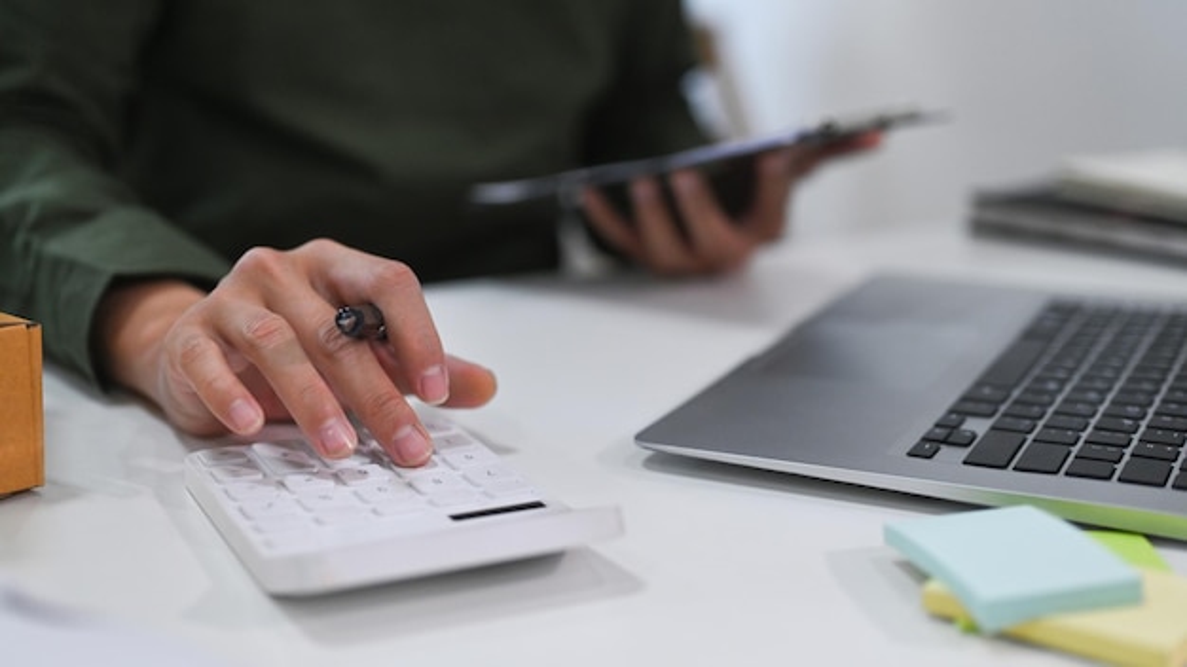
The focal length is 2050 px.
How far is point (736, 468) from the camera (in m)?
0.936
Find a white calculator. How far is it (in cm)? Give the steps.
Pixel: (380, 512)
Opposite edges: (190, 493), (619, 520)
Apparent size = √((619 − 190)² + (520 − 493)²) = 430 px
Real size ≈ 17.2 cm
Depth = focal length × real size ÷ apparent size = 2050 × 17.2 ÷ 430 = 82.0 cm
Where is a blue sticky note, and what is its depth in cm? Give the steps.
Pixel: (1015, 563)
Opposite edges: (886, 539), (1140, 588)
Apparent size = √((1140 − 886)² + (588 − 539)²) = 259 px
Real size ≈ 9.8 cm
Depth = focal length × real size ÷ apparent size = 2050 × 9.8 ÷ 259 = 77.6 cm
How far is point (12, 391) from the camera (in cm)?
87.4
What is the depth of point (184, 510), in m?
0.884
